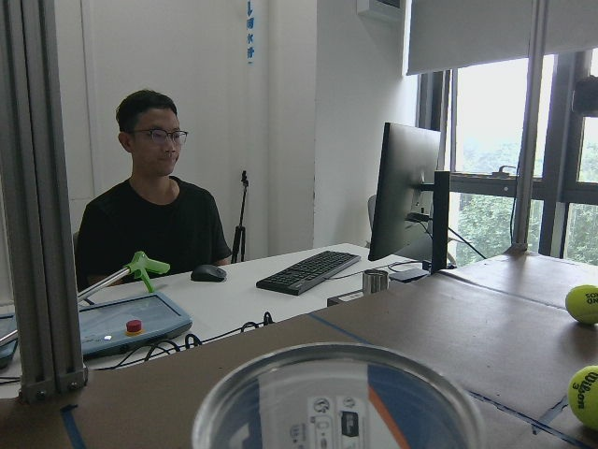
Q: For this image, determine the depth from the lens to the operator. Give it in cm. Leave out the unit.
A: 138
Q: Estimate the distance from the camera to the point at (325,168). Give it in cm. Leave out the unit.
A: 246
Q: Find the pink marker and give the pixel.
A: Not in view
